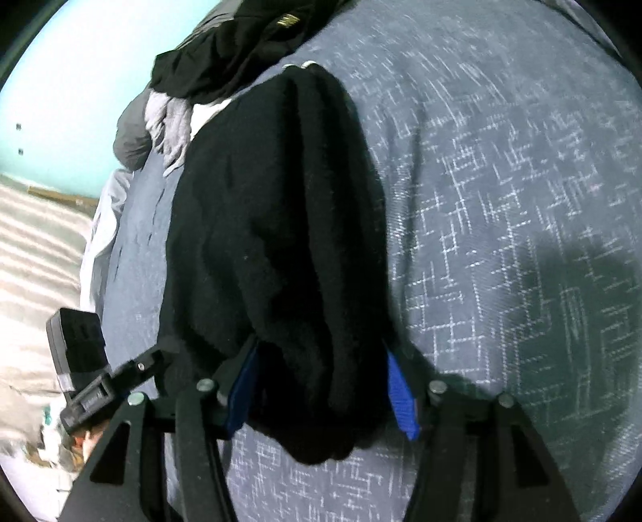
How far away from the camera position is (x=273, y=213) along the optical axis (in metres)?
0.117

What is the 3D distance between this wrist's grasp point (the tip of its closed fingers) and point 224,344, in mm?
57

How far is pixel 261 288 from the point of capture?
11.1 centimetres

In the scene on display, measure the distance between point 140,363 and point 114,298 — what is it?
29.50 inches

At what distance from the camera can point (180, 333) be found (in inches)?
5.76

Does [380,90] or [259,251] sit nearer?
[259,251]

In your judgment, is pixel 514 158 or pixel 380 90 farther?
pixel 380 90

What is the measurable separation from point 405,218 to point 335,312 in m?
0.056

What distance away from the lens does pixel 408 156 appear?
0.116m

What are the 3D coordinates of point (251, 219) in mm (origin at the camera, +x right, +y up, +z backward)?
(-35, 29, -120)

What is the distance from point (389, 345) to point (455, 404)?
0.041m

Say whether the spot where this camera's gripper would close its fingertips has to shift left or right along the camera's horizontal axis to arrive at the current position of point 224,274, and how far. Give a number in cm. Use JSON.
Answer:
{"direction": "left", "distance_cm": 5.7}

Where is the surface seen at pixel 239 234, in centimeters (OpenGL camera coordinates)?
(-4.2, 2.2, -12.1)

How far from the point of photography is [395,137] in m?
0.123

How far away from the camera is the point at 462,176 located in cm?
9.7

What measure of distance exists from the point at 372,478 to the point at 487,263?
111 millimetres

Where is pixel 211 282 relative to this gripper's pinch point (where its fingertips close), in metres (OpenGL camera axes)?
(-0.068, 0.033, -0.012)

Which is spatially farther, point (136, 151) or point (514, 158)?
point (136, 151)

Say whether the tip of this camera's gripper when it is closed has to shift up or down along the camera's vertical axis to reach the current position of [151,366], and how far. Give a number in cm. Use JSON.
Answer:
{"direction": "down", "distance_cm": 3.0}

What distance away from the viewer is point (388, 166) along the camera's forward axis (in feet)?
0.405

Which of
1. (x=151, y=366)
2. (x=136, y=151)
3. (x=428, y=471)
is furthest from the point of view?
(x=136, y=151)

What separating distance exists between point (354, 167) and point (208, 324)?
4.96 inches

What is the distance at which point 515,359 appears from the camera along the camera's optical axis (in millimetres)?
68

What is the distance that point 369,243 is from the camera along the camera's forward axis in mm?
117

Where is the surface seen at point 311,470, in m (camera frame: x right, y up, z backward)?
(-0.005, -0.112, -0.112)

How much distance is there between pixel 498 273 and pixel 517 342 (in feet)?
0.094

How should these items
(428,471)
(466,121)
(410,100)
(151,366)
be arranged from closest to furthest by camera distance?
(428,471), (466,121), (410,100), (151,366)
